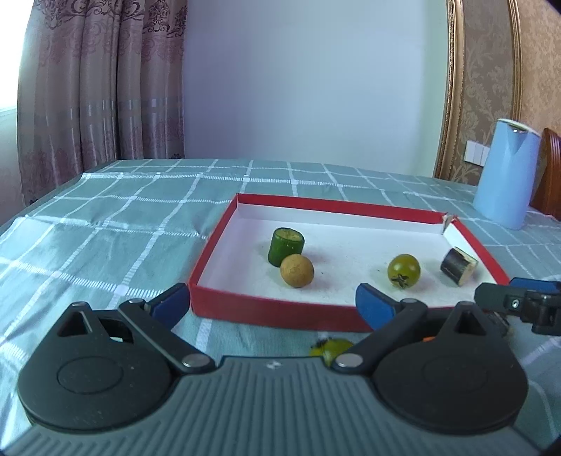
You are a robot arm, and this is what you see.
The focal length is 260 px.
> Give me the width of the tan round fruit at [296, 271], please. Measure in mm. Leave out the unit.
29
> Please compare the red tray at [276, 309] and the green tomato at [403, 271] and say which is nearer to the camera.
red tray
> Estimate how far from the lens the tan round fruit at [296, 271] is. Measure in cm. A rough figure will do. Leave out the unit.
22
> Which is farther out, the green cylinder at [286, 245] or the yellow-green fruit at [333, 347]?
green cylinder
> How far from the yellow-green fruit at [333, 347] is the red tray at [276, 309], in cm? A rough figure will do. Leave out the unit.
5
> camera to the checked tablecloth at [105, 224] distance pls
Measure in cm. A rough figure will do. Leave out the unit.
30
